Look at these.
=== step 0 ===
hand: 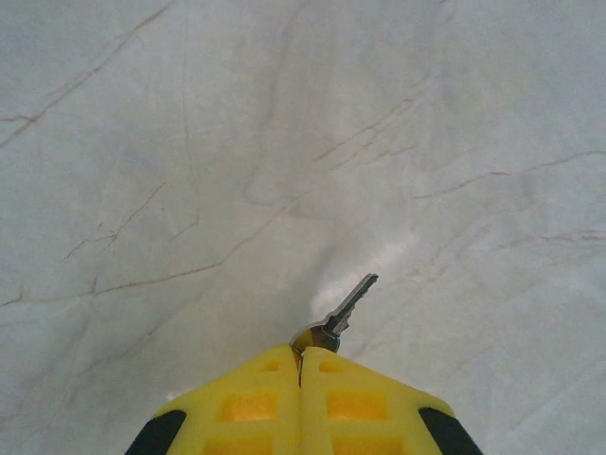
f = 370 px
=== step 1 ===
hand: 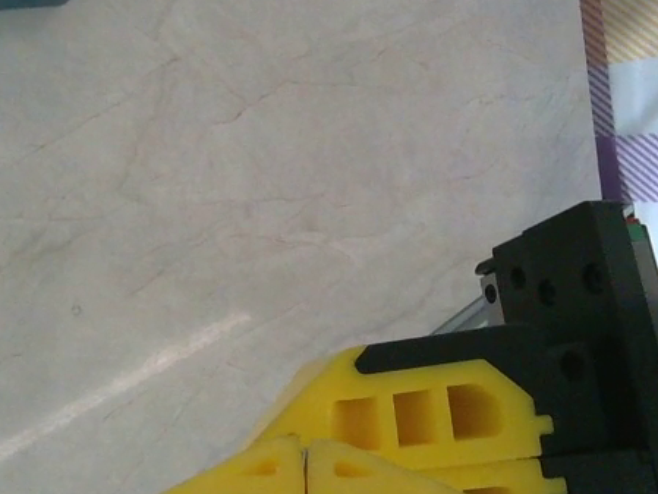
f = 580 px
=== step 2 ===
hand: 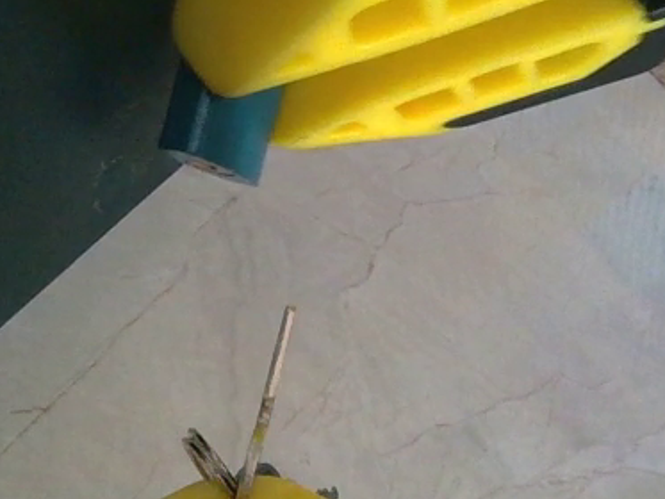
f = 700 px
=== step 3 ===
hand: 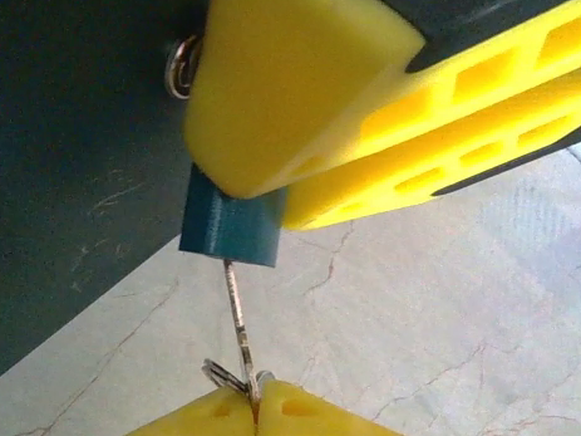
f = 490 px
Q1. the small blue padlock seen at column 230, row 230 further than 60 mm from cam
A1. Yep

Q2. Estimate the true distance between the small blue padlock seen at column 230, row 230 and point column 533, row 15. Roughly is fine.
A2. 50 mm

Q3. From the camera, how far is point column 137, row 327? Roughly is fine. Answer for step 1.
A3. 349 mm

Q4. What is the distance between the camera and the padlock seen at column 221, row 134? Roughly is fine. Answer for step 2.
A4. 108 mm

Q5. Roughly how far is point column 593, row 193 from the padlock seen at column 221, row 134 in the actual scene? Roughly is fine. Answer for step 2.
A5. 321 mm

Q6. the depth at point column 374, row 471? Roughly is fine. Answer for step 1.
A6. 78 mm

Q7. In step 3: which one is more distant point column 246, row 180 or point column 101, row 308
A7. Point column 101, row 308

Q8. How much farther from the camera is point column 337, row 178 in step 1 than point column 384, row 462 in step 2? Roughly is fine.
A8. 241 mm

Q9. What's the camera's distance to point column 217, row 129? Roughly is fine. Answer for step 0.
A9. 88 mm

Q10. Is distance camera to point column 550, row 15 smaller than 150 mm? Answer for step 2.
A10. Yep

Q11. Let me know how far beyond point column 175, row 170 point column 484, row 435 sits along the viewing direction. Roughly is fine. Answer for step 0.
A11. 45 mm

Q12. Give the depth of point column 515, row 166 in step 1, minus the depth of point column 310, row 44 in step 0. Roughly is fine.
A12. 490 mm

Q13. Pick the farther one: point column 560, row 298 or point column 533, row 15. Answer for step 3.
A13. Point column 560, row 298

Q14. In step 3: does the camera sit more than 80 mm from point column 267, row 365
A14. Yep

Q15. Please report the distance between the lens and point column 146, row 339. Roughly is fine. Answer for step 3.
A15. 143 mm

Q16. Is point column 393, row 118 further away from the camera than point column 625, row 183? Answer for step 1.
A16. Nope

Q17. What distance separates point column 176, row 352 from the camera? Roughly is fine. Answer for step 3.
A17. 146 mm

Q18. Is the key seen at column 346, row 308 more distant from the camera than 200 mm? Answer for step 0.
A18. Nope

